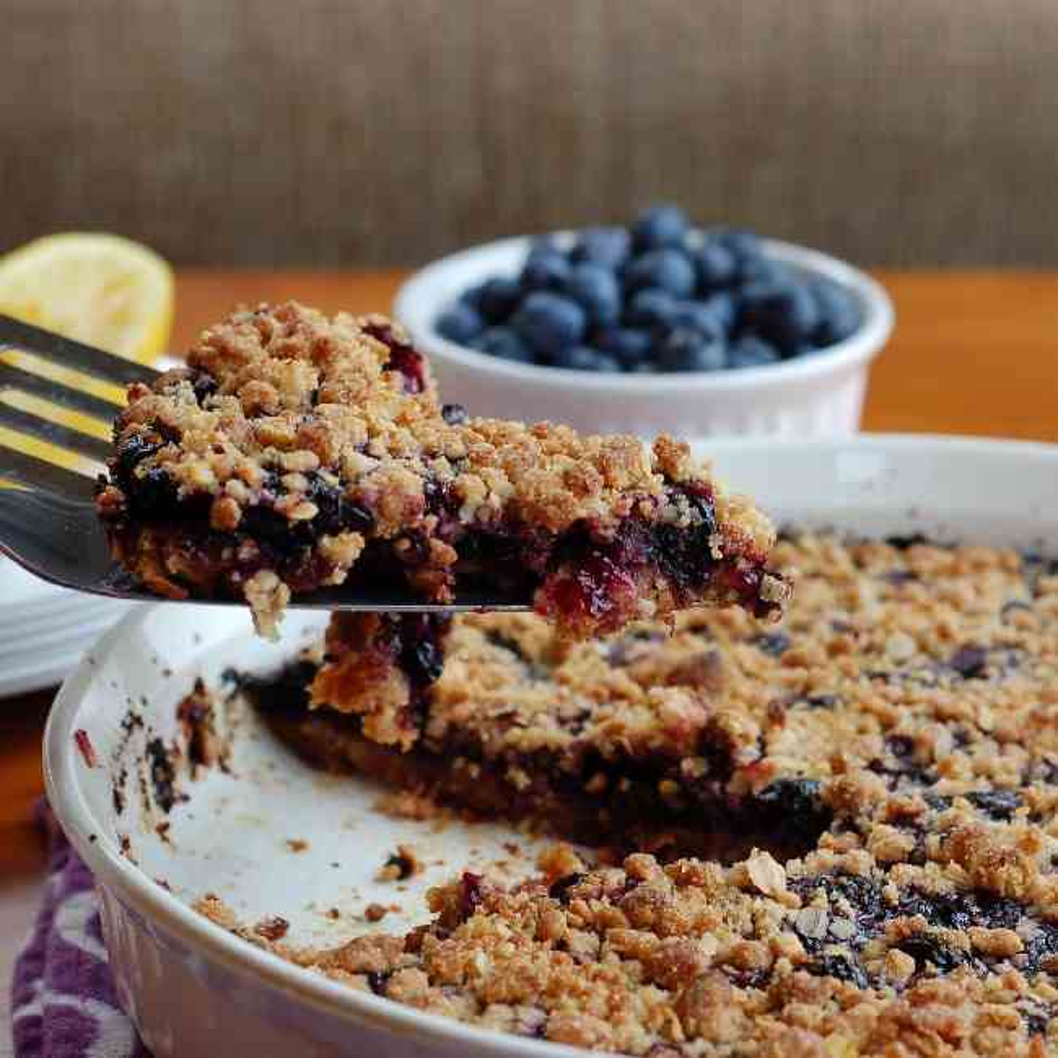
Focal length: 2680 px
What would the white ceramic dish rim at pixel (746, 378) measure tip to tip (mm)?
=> 103 mm
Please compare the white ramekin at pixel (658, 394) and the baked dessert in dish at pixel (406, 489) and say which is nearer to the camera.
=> the baked dessert in dish
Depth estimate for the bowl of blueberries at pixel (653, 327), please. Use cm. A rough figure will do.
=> 55 cm
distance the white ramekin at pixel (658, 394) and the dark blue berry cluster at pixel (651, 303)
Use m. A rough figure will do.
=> 0.03 m
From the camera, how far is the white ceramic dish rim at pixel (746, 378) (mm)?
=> 534 mm
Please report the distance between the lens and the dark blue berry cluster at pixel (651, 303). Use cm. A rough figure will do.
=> 55 cm
